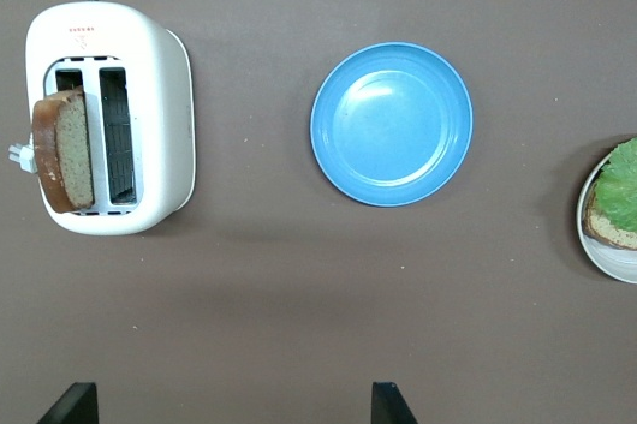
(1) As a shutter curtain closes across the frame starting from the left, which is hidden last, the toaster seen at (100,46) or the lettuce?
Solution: The lettuce
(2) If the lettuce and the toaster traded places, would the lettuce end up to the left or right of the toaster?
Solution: Left
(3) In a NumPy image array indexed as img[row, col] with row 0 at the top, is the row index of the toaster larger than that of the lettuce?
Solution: No
